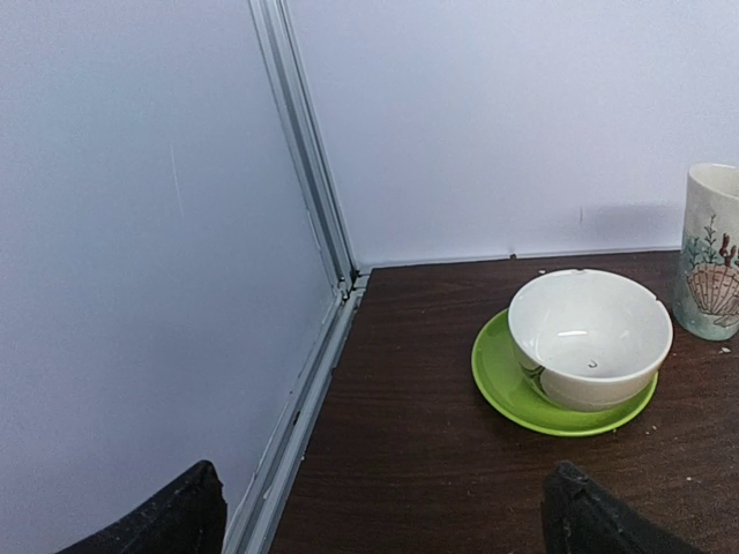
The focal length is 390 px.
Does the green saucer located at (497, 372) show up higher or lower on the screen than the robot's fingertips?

The green saucer located at (497, 372) is higher in the picture.

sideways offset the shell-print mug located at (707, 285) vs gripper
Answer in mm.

For the fingers to line up with the shell-print mug located at (707, 285), the hand should shift 269 millimetres to the right.

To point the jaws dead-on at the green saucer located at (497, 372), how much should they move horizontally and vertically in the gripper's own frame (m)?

To center the green saucer located at (497, 372) on the tool axis, the gripper moves 0.088 metres to the right and 0.091 metres down.

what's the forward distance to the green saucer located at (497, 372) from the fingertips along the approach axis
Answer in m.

The along-axis distance from the fingertips to the green saucer located at (497, 372) works out to 0.173 metres.

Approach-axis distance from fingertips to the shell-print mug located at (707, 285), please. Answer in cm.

Projected onto the approach axis, the distance from the fingertips to the shell-print mug located at (707, 285) comes to 16.2 centimetres.

